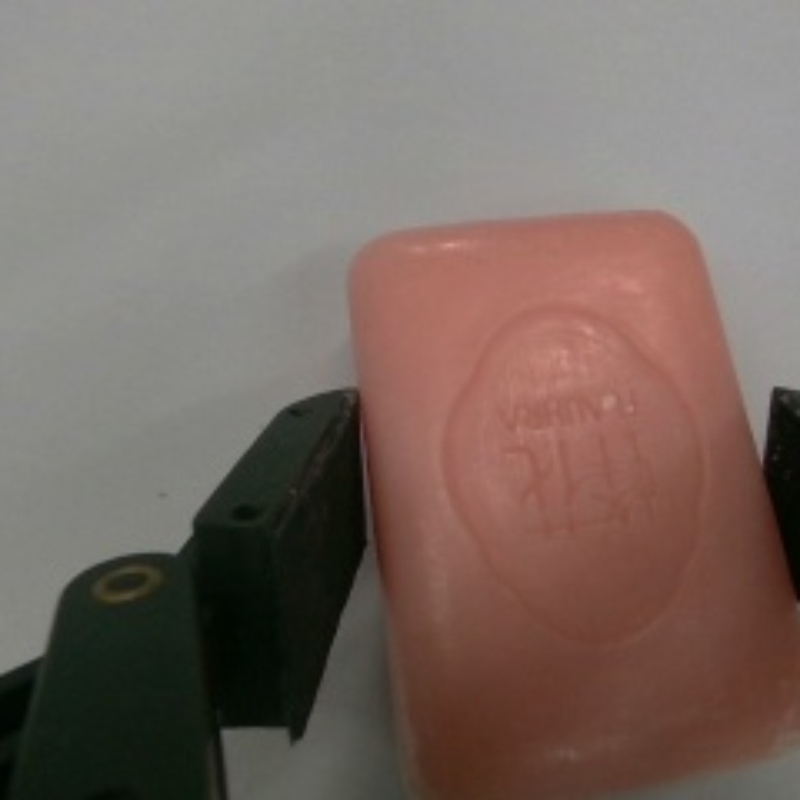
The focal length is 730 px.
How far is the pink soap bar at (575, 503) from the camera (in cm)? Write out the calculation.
Actual size ≈ 4.6 cm
Opposite edges: (374, 527), (762, 482)
Size in the image = √((762 - 374)² + (527 - 482)²) = 391 px
Depth = focal length · actual size / size in the image = 730 · 4.6 / 391 = 8.6 cm
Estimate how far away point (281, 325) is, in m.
0.12
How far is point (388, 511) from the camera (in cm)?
8.3
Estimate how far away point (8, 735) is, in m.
0.06
